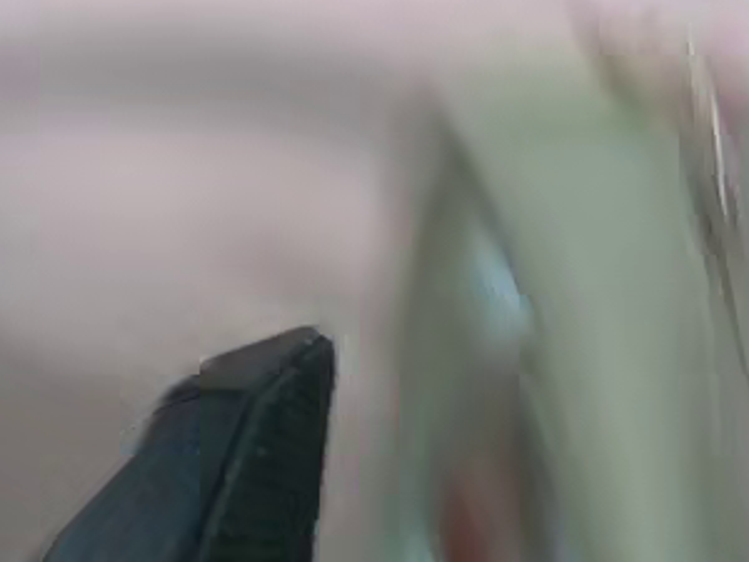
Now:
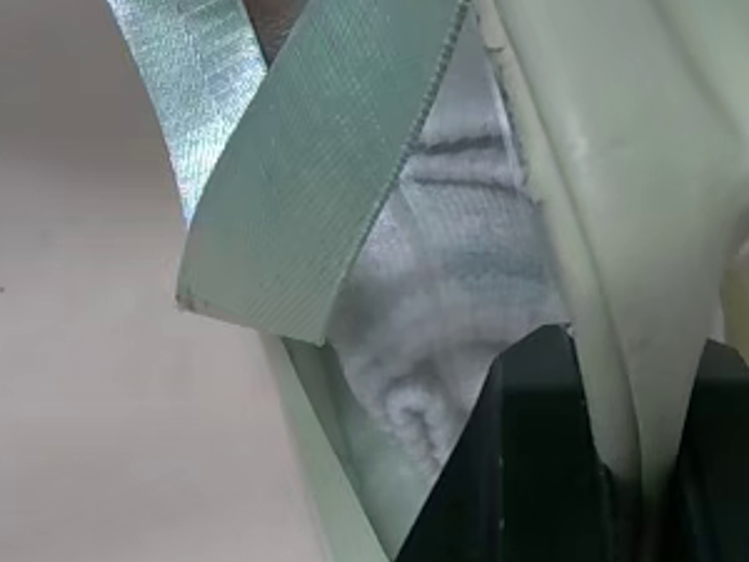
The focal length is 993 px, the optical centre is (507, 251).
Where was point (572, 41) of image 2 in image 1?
moved
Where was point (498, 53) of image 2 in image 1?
moved
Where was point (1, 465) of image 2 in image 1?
out of view
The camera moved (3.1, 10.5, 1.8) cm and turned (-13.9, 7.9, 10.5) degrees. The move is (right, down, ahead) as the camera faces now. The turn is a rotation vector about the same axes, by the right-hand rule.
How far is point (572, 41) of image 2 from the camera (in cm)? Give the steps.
Match in image 1: it moved, so can't triangulate
Depth by eye ≈ 7.1 cm
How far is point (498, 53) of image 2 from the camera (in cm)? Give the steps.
Match in image 1: it moved, so can't triangulate
Depth by eye ≈ 7.2 cm
